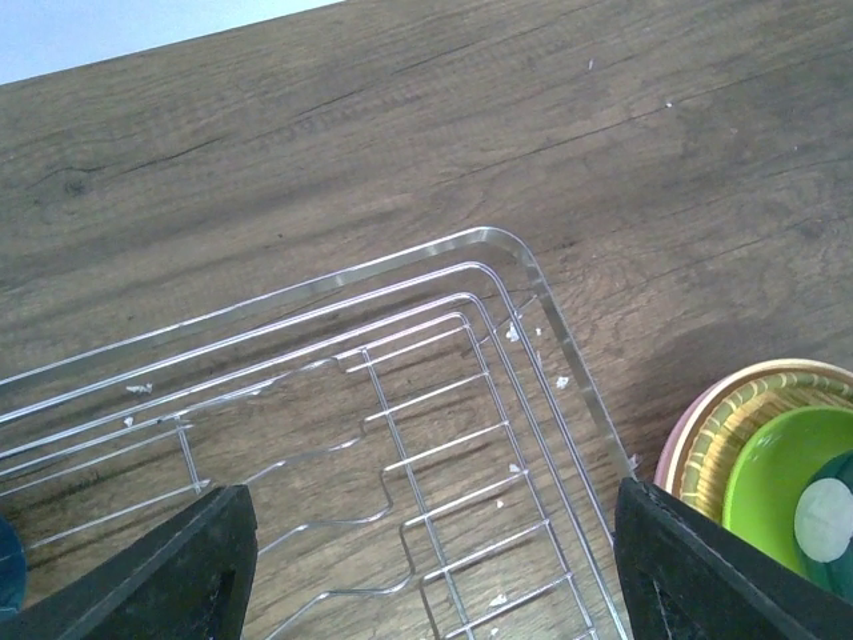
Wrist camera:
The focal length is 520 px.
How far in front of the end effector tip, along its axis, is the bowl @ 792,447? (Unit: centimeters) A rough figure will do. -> Approximately 17 cm.
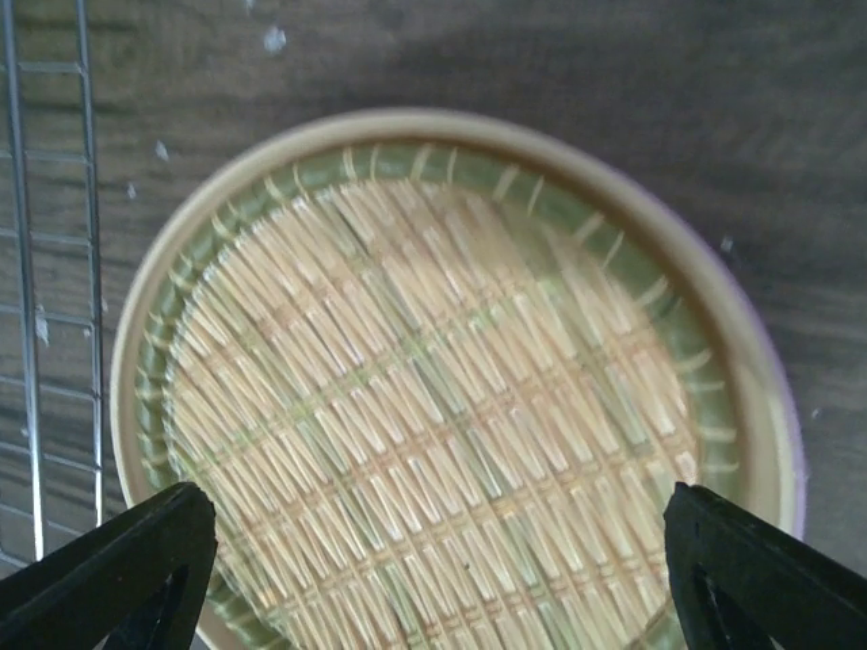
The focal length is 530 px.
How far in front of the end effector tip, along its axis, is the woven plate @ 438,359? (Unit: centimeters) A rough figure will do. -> Approximately 6 cm.
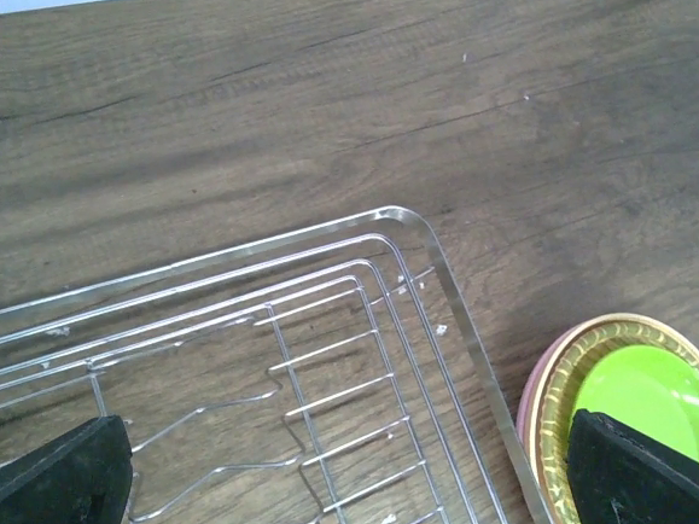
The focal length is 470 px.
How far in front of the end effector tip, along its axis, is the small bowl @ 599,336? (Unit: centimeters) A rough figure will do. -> Approximately 22 cm.
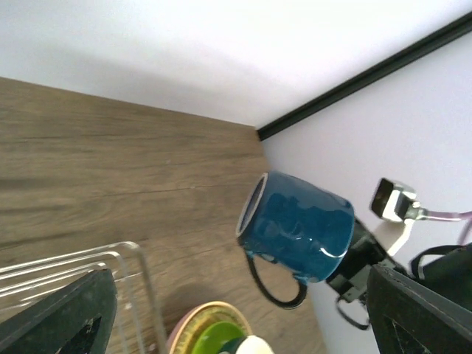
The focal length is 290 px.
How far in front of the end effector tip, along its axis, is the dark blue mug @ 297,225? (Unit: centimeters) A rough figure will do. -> Approximately 14 cm.
